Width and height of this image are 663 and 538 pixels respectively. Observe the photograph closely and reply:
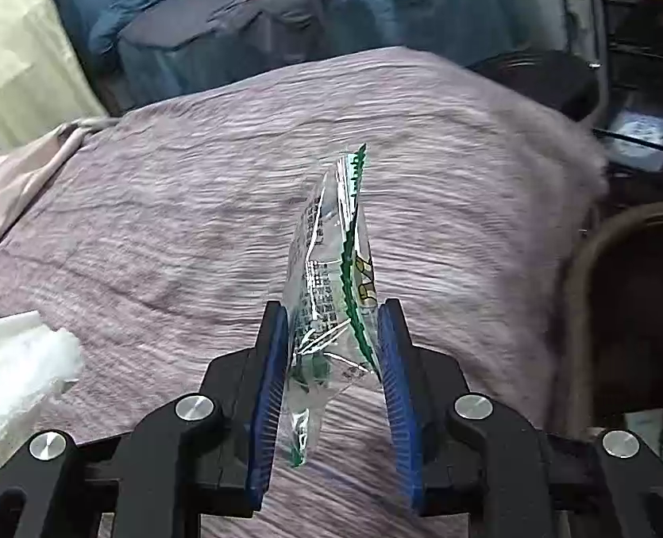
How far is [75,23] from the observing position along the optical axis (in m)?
1.910

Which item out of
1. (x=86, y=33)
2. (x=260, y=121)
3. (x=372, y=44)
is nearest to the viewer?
(x=260, y=121)

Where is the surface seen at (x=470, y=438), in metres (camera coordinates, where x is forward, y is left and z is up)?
(0.079, -0.024, -0.030)

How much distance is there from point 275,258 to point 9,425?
207 millimetres

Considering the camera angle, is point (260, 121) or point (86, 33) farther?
point (86, 33)

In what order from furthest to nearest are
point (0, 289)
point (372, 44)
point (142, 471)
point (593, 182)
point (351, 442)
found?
1. point (372, 44)
2. point (0, 289)
3. point (593, 182)
4. point (351, 442)
5. point (142, 471)

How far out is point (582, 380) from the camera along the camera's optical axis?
0.218m

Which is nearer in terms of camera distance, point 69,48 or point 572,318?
point 572,318

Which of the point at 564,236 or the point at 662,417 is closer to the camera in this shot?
the point at 564,236

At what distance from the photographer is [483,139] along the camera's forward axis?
297mm

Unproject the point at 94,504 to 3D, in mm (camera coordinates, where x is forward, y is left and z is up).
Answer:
(72, 41, -43)

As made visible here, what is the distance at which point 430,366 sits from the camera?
0.098 meters

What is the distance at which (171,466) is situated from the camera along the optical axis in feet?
0.224

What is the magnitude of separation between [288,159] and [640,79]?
1.777 feet

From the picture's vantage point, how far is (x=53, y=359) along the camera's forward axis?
0.144 metres

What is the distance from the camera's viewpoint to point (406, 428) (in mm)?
83

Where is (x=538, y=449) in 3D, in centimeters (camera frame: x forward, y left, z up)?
(7.3, -3.4, -3.1)

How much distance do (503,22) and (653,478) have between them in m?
1.165

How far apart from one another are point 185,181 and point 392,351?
13.82 inches

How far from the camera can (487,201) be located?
26.4cm

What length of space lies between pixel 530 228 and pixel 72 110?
162.5 cm

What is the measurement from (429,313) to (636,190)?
49.7 centimetres

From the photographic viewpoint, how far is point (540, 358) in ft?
0.801
